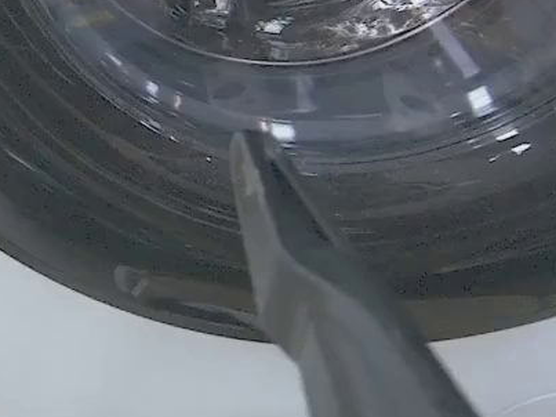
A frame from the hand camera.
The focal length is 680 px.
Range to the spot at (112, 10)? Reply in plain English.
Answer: The spot at (112, 10) lies at roughly 0.320 m from the camera.
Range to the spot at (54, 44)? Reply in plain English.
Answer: The spot at (54, 44) lies at roughly 0.309 m from the camera.
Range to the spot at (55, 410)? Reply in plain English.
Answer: The spot at (55, 410) lies at roughly 0.479 m from the camera.
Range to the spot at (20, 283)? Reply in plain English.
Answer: The spot at (20, 283) lies at roughly 0.396 m from the camera.
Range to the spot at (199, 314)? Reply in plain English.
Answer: The spot at (199, 314) lies at roughly 0.379 m from the camera.
